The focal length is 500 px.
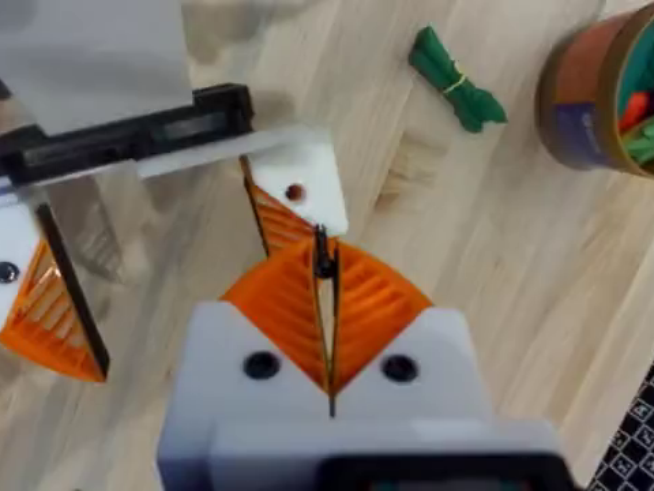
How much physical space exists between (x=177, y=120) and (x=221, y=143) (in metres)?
0.02

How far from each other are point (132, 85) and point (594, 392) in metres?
0.60

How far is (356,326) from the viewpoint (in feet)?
0.52

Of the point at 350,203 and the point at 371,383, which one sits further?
the point at 350,203

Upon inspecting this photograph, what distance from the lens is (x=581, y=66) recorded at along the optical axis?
16.08 inches

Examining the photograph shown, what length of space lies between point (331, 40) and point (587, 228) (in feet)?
1.08

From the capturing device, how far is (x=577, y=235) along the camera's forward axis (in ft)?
1.70

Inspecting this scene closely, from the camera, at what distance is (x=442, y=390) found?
130mm

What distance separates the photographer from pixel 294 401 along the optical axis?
12.7 cm

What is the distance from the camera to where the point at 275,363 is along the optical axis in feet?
0.47

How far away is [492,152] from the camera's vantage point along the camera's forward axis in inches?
18.31

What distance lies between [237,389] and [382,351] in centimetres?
4.3

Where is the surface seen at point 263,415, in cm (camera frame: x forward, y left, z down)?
(12.3, 1.6, 4.2)

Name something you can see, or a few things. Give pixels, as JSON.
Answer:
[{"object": "black rod", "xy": [324, 274]}]

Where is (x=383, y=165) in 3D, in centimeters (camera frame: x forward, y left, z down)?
(43.6, -4.9, -7.0)

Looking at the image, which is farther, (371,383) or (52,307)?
(52,307)

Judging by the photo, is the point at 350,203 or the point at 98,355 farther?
the point at 350,203

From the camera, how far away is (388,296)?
171mm
